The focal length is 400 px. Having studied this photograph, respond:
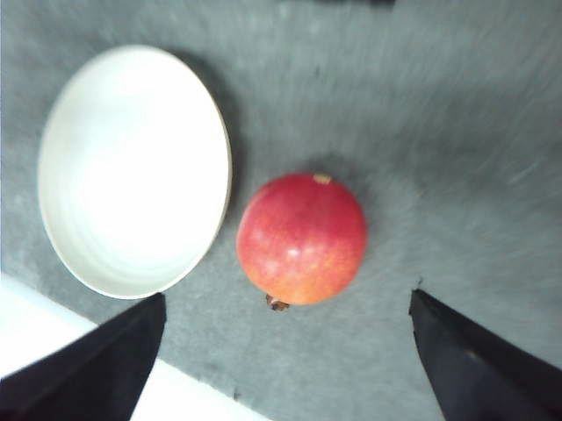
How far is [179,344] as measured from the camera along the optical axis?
1.085 ft

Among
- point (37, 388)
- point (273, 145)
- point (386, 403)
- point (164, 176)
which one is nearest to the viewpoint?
point (37, 388)

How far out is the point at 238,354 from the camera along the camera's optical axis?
0.308 m

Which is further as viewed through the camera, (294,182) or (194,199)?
(194,199)

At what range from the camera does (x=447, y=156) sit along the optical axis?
0.249m

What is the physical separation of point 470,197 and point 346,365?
0.452ft

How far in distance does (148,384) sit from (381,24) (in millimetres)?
339

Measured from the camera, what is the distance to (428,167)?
0.253 m

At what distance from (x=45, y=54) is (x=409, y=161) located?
37.7 cm

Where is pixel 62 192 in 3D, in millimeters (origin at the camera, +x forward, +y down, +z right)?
(365, -15, -206)

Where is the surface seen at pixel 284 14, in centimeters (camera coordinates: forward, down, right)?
(29.6, -14.5, -0.3)

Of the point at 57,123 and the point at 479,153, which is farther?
the point at 57,123

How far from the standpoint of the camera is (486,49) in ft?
0.790

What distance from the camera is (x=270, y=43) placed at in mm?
300

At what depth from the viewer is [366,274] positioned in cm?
26.9

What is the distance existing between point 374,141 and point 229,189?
10.8 centimetres

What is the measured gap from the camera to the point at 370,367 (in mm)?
267

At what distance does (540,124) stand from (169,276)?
0.273 m

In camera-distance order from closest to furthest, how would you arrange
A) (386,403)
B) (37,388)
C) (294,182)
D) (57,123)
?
(37,388) < (294,182) < (386,403) < (57,123)

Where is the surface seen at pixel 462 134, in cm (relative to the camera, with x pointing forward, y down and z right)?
(24.5, -4.6, 10.7)

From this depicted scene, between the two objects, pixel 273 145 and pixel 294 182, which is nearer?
pixel 294 182

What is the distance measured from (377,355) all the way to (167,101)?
0.254 metres

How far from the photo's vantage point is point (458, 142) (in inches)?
9.69
